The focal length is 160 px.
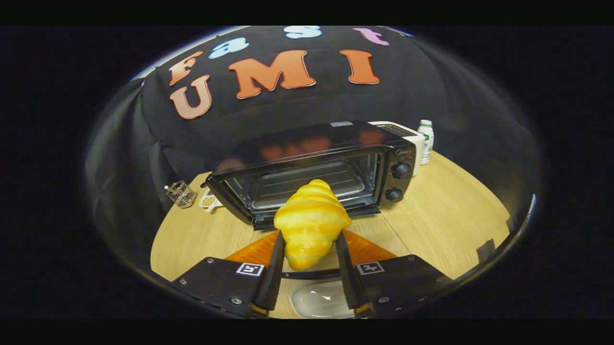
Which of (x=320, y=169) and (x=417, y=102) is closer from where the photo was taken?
(x=320, y=169)

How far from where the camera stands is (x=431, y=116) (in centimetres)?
72.4

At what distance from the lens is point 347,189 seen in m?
0.32

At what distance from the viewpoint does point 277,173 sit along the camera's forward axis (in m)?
0.46

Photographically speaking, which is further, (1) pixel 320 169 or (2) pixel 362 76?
(2) pixel 362 76

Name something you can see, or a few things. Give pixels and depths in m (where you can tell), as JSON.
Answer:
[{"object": "wooden table", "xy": [446, 215]}, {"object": "wire holder", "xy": [181, 193]}, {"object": "croissant", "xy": [312, 221], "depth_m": 0.134}, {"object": "toaster oven", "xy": [312, 167]}, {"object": "small bottle", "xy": [429, 141], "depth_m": 0.381}, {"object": "small dish", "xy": [209, 200], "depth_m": 0.494}]

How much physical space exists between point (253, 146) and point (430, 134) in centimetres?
50.9

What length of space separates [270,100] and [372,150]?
760mm

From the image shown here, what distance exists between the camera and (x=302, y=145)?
0.27m

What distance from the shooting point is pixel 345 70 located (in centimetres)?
63.2

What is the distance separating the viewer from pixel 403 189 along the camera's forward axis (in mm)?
278

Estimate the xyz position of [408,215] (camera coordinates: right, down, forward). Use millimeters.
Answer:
(221, 96, 296)

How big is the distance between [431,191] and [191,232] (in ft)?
2.40

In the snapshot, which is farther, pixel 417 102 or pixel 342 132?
pixel 417 102

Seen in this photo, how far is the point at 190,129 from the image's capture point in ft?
2.65

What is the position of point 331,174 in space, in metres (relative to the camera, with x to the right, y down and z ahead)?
(0.052, -0.012, 0.389)

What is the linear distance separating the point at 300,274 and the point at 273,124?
84.8 centimetres

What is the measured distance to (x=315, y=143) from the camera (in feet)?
0.88
